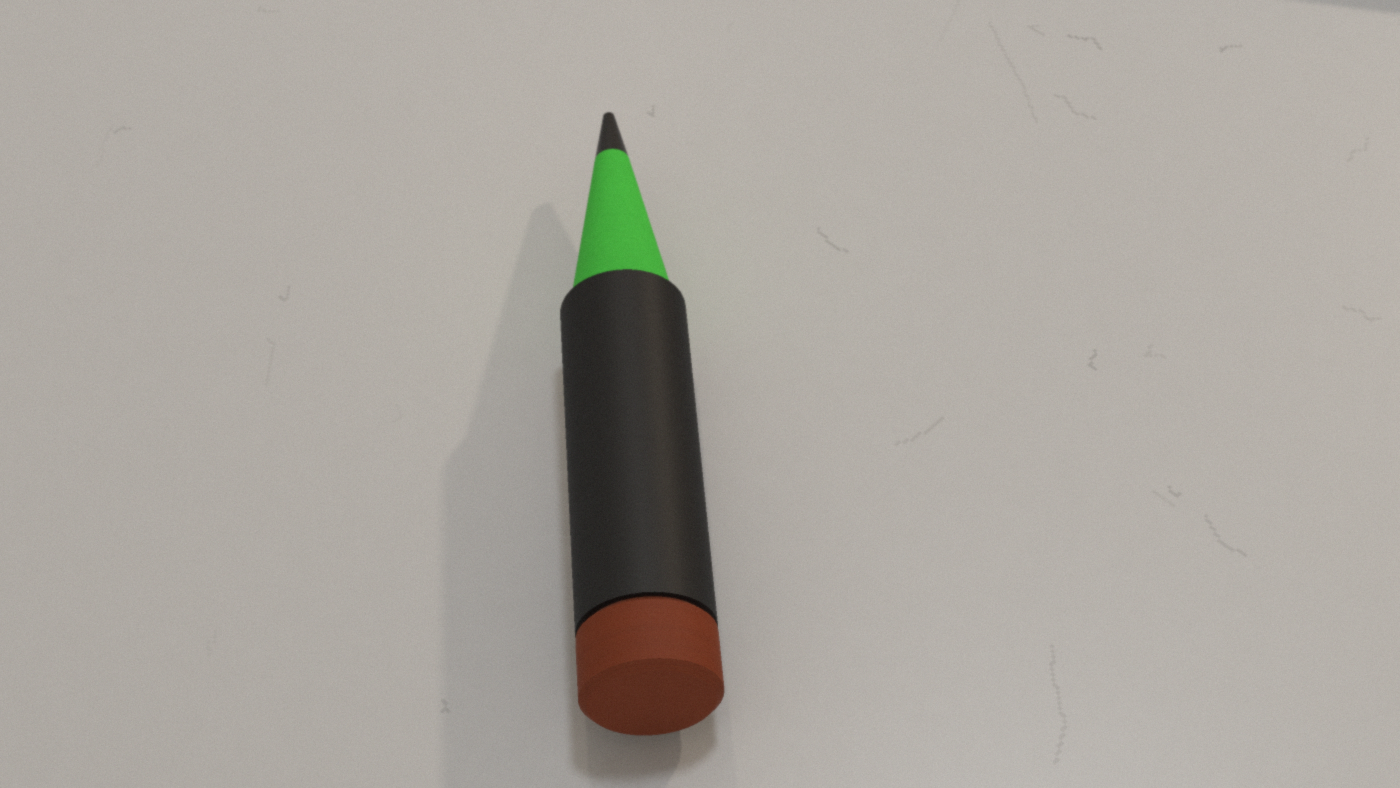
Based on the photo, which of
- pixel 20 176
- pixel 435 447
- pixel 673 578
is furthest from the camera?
pixel 20 176

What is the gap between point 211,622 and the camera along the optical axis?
0.25 metres

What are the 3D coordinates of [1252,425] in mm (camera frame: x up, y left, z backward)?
(-4, -75, -261)

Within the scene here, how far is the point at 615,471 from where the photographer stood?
239 millimetres

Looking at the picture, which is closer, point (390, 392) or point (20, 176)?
point (390, 392)

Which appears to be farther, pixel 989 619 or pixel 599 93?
pixel 599 93

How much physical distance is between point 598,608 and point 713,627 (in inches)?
0.55

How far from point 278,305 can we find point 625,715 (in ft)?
0.29

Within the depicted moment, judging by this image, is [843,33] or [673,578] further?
[843,33]

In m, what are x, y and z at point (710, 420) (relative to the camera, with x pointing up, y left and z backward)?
(-0.004, -0.001, -0.265)

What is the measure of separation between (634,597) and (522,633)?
0.077ft

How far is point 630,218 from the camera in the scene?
271 millimetres

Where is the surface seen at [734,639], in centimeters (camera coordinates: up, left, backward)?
(-3.1, -0.4, -24.4)

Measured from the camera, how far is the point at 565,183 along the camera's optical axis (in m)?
0.29

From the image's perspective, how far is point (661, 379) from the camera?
9.81 inches

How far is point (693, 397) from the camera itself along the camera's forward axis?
10.01 inches

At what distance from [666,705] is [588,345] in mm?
51

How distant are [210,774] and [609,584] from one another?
0.06 meters

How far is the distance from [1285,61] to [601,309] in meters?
0.12

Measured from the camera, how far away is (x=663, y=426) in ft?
0.80

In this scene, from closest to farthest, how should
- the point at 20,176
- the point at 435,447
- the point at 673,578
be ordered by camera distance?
the point at 673,578
the point at 435,447
the point at 20,176

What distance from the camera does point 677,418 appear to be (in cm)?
24.7

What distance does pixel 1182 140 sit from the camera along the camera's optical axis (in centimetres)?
29.5
